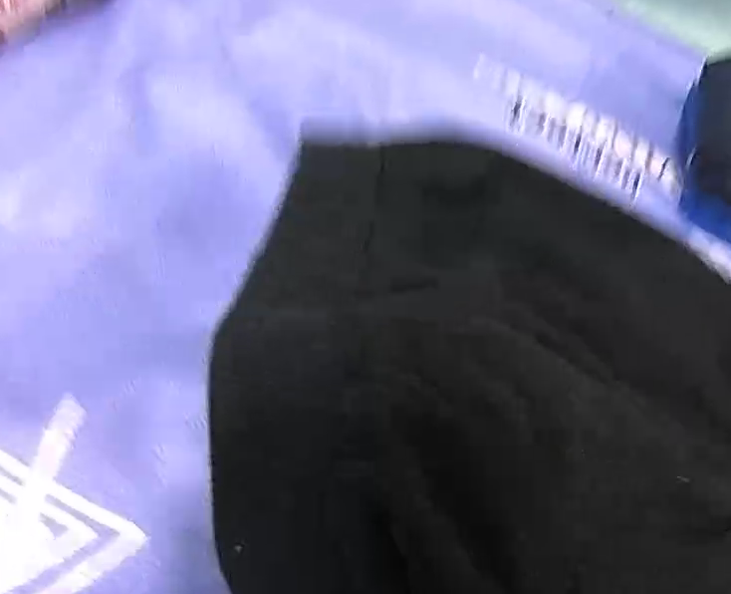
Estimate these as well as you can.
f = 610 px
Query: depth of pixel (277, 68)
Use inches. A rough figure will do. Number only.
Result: 14
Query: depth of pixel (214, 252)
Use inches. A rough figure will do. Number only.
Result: 10
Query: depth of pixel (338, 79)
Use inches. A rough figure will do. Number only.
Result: 14
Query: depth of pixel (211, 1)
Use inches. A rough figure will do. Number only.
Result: 15
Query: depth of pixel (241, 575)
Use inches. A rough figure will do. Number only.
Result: 6
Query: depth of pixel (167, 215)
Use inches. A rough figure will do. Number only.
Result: 10
